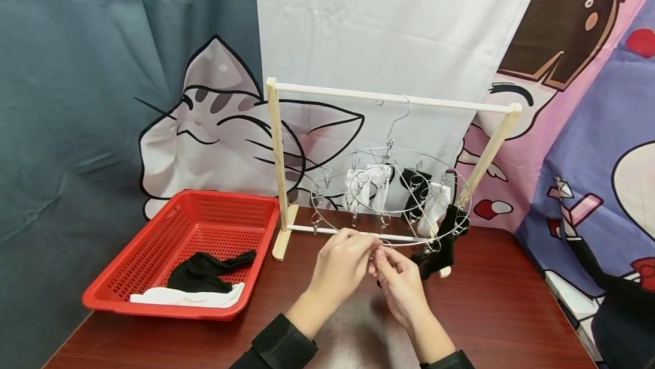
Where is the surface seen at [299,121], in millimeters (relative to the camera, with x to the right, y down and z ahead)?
(-69, -171, 714)

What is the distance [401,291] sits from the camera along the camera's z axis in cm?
41.9

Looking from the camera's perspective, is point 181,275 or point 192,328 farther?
point 181,275

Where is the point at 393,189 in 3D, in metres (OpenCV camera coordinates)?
(0.194, 0.017, 0.828)

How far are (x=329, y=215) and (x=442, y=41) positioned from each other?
0.581 m

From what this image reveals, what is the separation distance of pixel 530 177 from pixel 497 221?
25.1cm

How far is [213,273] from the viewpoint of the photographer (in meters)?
0.630

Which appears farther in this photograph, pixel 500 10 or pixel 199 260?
pixel 199 260

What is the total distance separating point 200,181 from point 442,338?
776 millimetres

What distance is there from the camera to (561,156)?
0.612 metres

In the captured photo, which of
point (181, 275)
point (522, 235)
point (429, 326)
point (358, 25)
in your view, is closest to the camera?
point (429, 326)

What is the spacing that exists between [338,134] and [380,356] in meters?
0.543

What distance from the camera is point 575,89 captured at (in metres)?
0.558

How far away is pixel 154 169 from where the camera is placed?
706mm

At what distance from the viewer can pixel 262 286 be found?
0.662 metres

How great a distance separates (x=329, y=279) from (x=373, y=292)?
304 mm

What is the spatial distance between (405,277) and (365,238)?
0.334 ft

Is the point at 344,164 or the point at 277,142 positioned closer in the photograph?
the point at 277,142

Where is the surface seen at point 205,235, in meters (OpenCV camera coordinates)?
(-0.321, 0.149, 0.789)

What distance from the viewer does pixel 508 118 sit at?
0.489 metres

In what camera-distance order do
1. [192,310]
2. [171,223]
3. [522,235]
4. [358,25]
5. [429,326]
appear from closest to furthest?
[429,326], [192,310], [358,25], [171,223], [522,235]

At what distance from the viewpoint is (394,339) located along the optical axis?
564 millimetres

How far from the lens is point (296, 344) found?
14.09 inches
